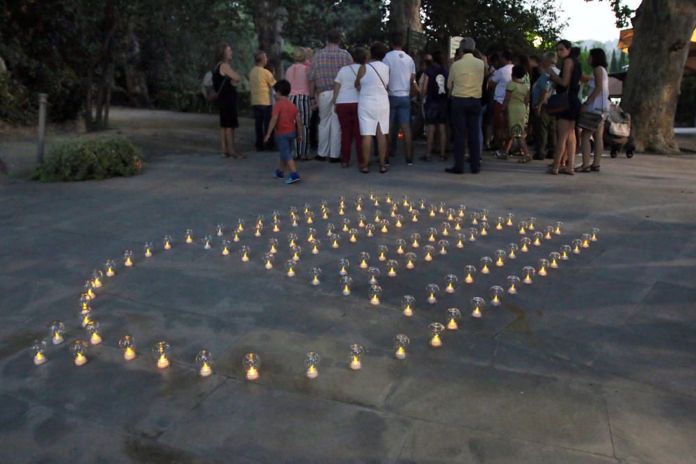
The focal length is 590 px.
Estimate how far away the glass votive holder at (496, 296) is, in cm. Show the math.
Edges: (497, 285), (497, 306)
Actual size ≈ 15.2 cm
Size in the image = 306 − 285 = 21 px
Depth = focal length × actual size / size in the image = 590 × 15.2 / 21 = 427.0 cm
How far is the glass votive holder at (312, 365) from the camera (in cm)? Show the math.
Edges: (313, 351), (311, 379)
Actual size ≈ 15.2 cm
Size in the image = √((313 − 311)² + (379 − 351)²) = 28 px
Depth = focal length × actual size / size in the image = 590 × 15.2 / 28 = 320.3 cm
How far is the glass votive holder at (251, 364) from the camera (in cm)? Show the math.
Edges: (251, 352), (251, 380)
Actual size ≈ 15.6 cm
Size in the image = 380 − 352 = 28 px
Depth = focal length × actual size / size in the image = 590 × 15.6 / 28 = 328.7 cm
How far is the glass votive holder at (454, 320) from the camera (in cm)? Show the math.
Edges: (453, 307), (452, 330)
Actual size ≈ 15.0 cm
Size in the image = √((453 − 452)² + (330 − 307)²) = 23 px
Depth = focal length × actual size / size in the image = 590 × 15.0 / 23 = 384.8 cm
